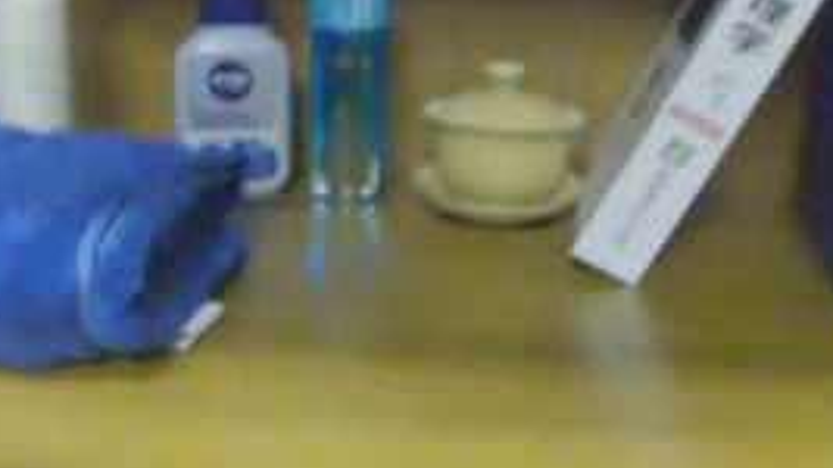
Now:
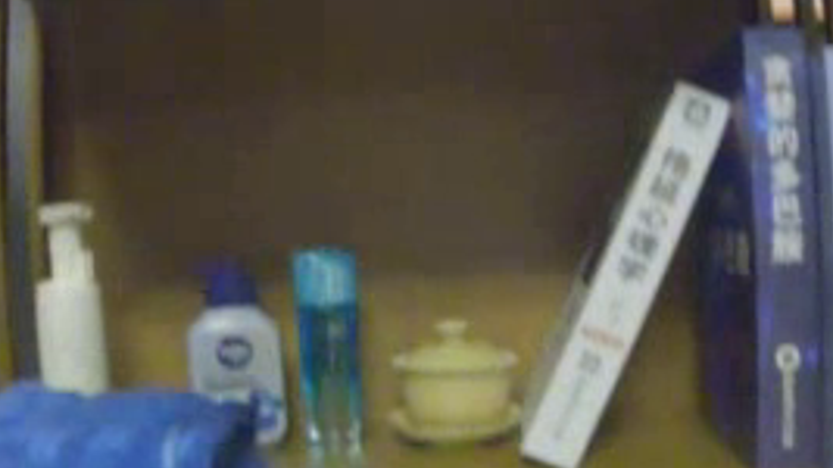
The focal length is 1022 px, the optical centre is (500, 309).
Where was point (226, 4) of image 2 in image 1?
out of view
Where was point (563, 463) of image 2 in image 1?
[623, 275]
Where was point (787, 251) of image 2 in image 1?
out of view
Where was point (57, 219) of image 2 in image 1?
out of view
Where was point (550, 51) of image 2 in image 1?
out of view
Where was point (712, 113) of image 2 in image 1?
out of view
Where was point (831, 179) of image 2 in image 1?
out of view
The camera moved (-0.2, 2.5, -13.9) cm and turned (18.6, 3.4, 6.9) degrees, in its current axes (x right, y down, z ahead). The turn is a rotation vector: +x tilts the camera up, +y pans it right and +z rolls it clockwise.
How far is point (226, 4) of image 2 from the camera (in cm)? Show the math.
Same point in image 1: out of view, so can't triangulate
Estimated depth ~ 69.5 cm
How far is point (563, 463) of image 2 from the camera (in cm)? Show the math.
Same point in image 1: (623, 275)
Lens distortion: too large to triangulate
Estimated depth ~ 57.0 cm
